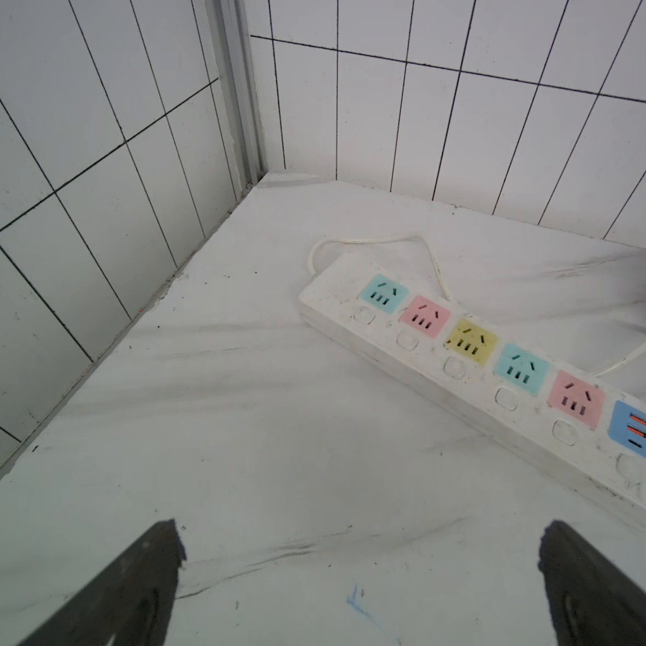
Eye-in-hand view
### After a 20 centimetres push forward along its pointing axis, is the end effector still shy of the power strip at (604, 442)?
No

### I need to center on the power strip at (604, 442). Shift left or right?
Right

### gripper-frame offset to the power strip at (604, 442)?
17.0 centimetres to the right, then 8.8 centimetres down, then 12.8 centimetres forward

